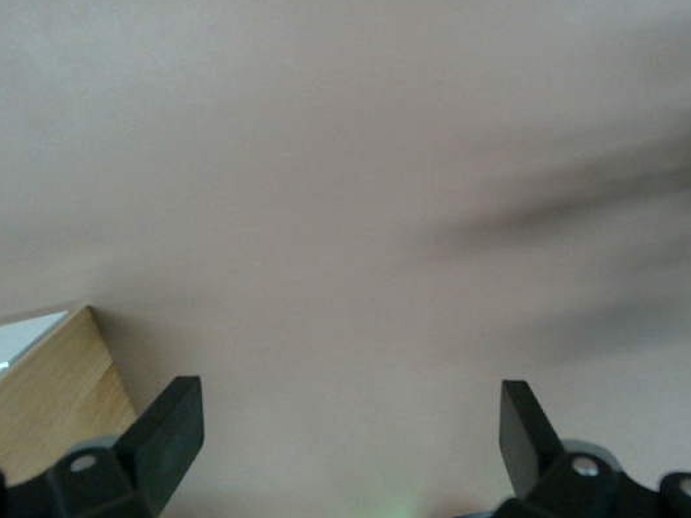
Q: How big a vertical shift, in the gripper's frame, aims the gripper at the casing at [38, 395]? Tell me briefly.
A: 14.3 centimetres down relative to the gripper axis.
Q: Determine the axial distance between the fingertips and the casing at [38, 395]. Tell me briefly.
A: Roughly 27.4 centimetres ahead of the tips.
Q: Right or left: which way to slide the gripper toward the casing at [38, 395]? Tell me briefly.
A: The answer is left.
